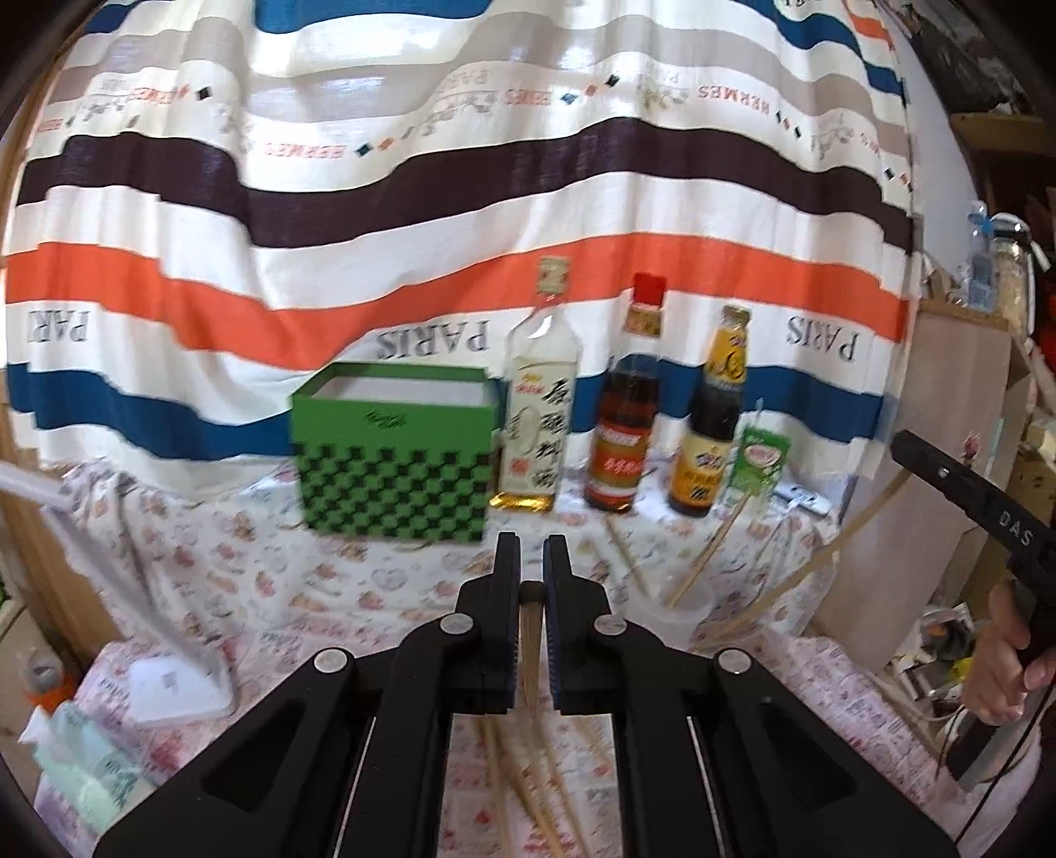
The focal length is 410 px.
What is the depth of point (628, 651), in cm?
6.5
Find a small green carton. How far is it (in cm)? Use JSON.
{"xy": [758, 462], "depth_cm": 44.5}
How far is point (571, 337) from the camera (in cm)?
36.6
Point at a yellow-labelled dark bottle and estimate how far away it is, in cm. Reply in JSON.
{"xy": [715, 422], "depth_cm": 40.2}
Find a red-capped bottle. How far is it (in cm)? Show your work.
Position in the image: (627, 422)
Endpoints: (603, 387), (658, 399)
Span in the image = √((658 − 603)² + (399 − 387)²) = 56 px
Actual span ≈ 5.8 cm
Depth = focal length × actual span ÷ span in the image = 410 × 5.8 ÷ 56 = 42.5 cm
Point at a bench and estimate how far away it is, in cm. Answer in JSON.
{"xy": [263, 581], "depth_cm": 36.7}
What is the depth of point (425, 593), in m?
0.40
